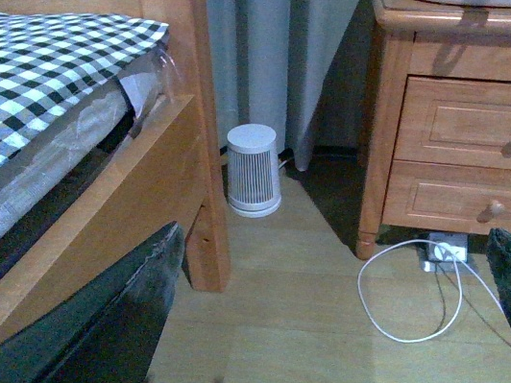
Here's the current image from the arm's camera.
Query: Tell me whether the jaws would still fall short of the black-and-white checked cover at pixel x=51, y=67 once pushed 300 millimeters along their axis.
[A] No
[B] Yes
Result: [A] No
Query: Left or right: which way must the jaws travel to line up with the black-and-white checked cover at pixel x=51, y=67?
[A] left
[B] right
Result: [A] left
